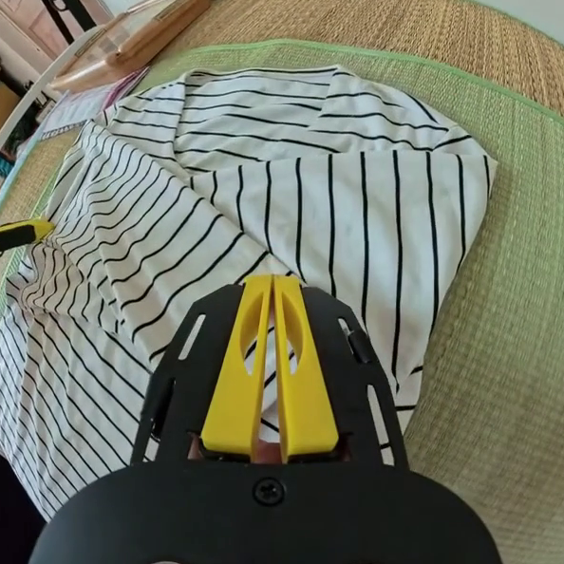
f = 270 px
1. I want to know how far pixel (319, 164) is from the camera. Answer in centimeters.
about 20.8 cm
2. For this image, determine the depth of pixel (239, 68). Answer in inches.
about 11.7 in
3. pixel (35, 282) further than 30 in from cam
no
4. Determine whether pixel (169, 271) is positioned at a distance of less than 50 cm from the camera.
yes
